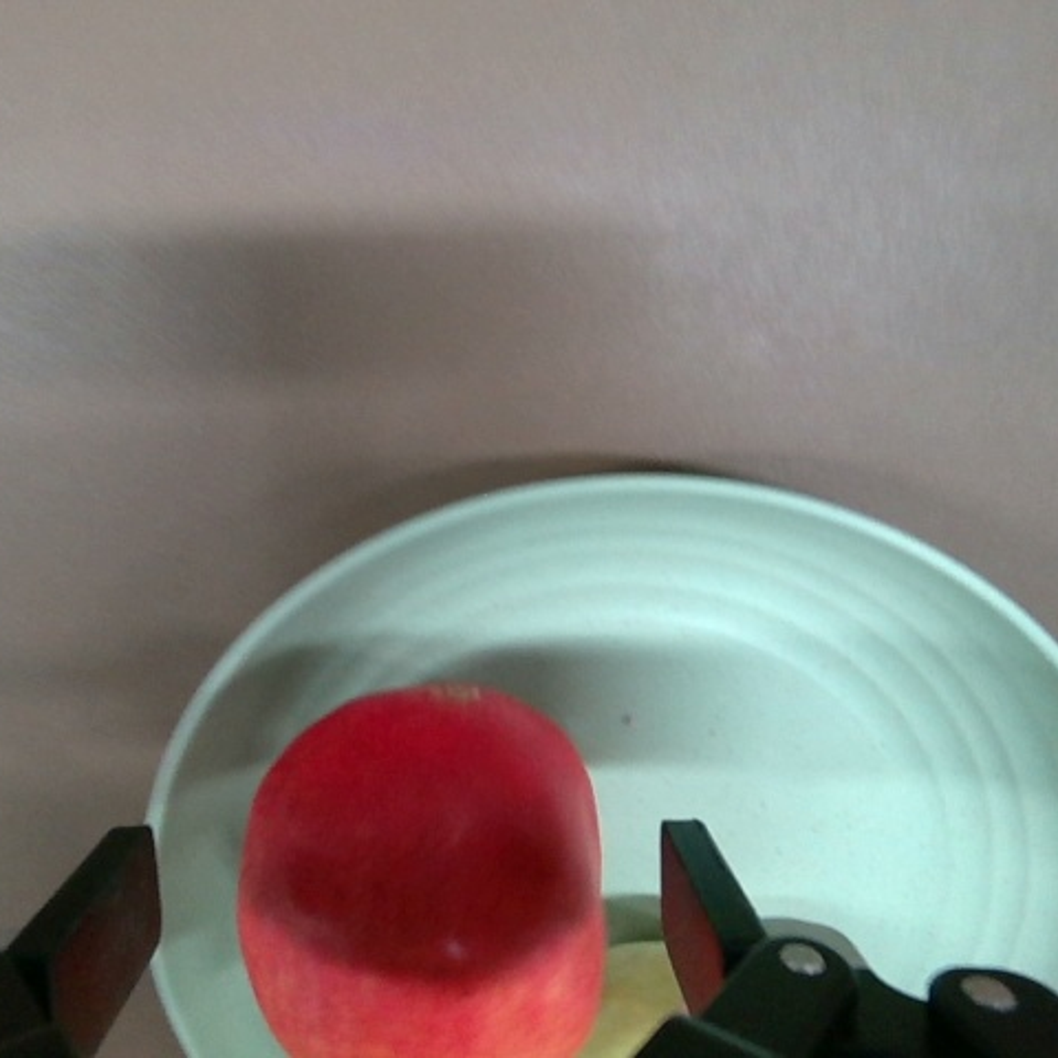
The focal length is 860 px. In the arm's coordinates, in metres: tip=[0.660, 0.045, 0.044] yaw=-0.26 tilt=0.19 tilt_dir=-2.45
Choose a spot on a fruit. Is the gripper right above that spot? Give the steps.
Fruit: at (424, 871)
Where the gripper would land: (410, 842)
Offset right in the image ≈ 0.006 m
Offset up in the image ≈ 0.006 m (as if seen from straight overhead; perspective puts the point's pixel below the landing spot)
Image right, in the arm's axes = (cos(yaw), sin(yaw)) = (cos(-0.26), sin(-0.26)) = (0.966, -0.257)
Image up, in the arm's axes = (-sin(yaw), cos(yaw)) = (0.257, 0.966)
Move = offset right * image right + offset up * image up = 0.006 * (0.966, -0.257) + 0.006 * (0.257, 0.966) = (0.007, 0.004) m
New position = tip + move = (0.660, 0.045) + (0.007, 0.004) = (0.667, 0.049) m
Distance to move = sqrt(0.007^2 + 0.004^2) = 0.008 m
Lined up (within 0.02 m)? 0.008 < 0.02, so yes
